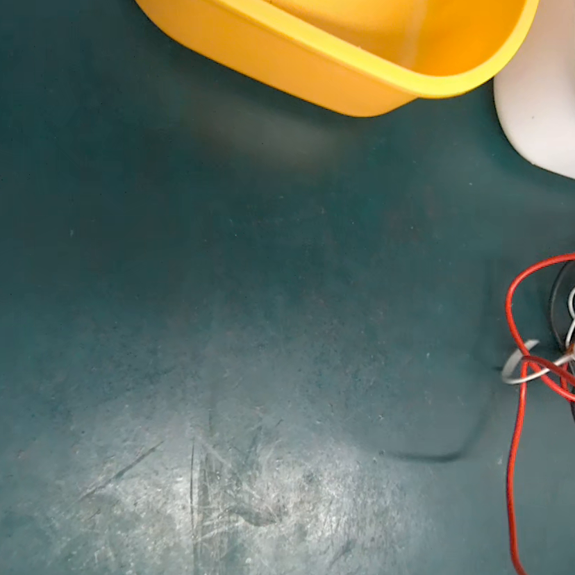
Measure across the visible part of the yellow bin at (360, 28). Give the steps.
Real span: about 13.8 cm
Edges: (166, 32), (526, 32)
Span in pixels = 526 - 166 = 360 px
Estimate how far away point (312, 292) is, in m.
0.23
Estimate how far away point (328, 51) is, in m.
0.15
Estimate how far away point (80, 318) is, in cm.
19.4
